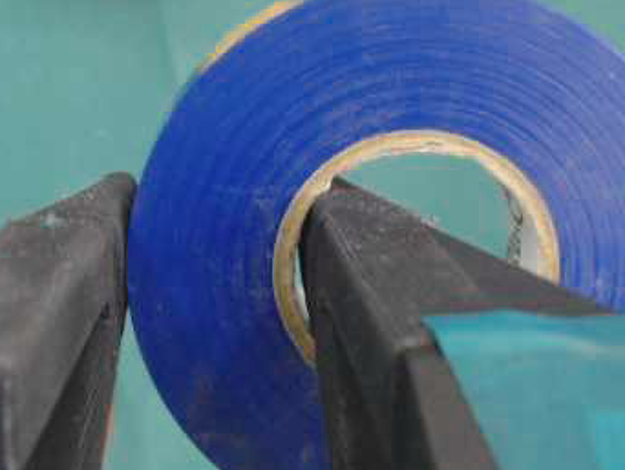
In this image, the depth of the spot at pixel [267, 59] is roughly 0.15 metres.
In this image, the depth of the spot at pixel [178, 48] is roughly 0.38 metres.
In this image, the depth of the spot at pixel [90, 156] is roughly 0.38 metres.
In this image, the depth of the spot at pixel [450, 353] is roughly 0.10 metres.
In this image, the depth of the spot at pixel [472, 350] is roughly 0.10 metres.
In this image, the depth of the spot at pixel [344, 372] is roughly 0.14 metres.
